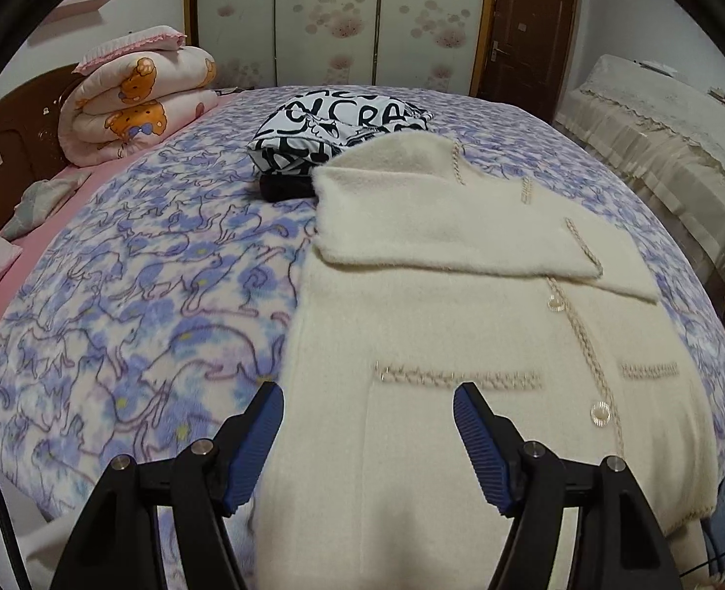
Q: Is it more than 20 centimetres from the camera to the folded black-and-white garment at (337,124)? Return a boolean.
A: True
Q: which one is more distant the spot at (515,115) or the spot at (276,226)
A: The spot at (515,115).
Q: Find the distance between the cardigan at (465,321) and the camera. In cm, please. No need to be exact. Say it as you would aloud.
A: Twenty-seven centimetres.
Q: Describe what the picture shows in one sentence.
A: Two black gripper fingers are held over a bed with a blue, purple and white patterned cover, where a cream knit garment with braided trim lies partly folded near a black-and-white patterned bundle.
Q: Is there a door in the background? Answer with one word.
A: Yes
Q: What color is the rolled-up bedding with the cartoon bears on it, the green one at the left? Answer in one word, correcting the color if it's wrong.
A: White
